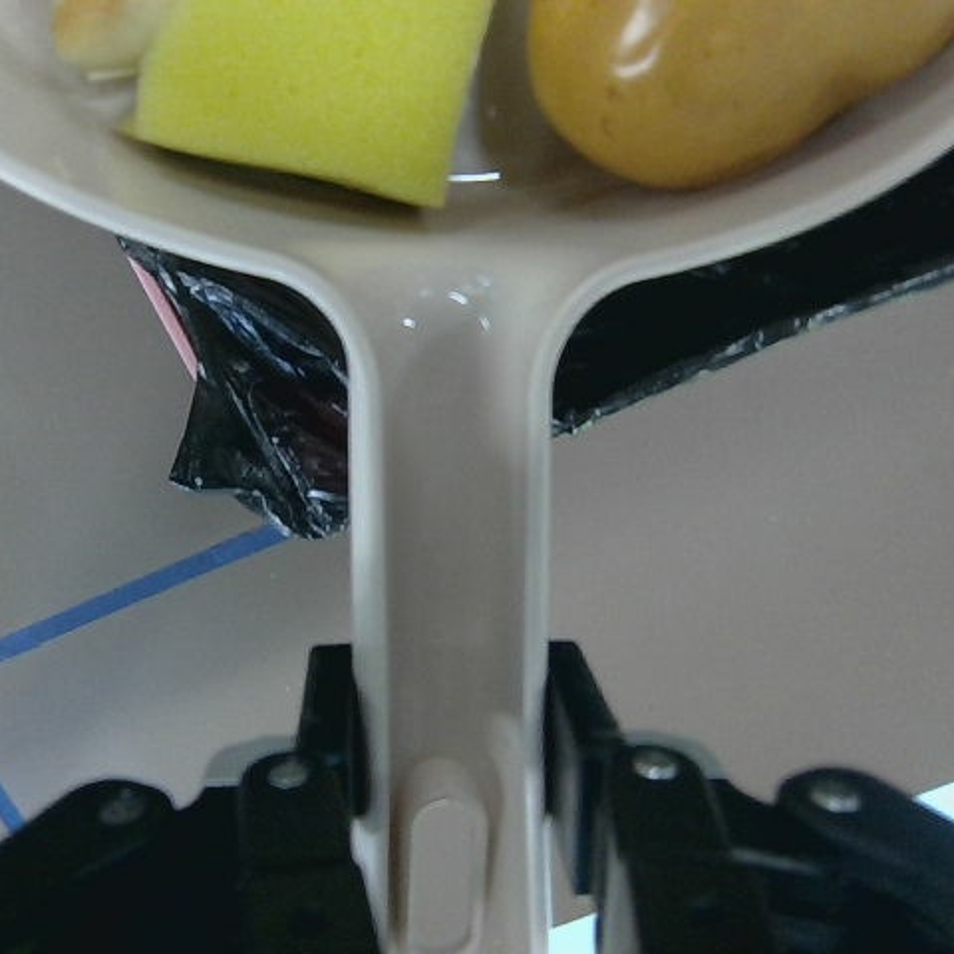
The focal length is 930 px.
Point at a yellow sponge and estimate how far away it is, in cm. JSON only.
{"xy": [340, 90], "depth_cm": 15.7}
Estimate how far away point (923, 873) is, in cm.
9.2
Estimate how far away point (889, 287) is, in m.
0.260
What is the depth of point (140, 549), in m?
0.398
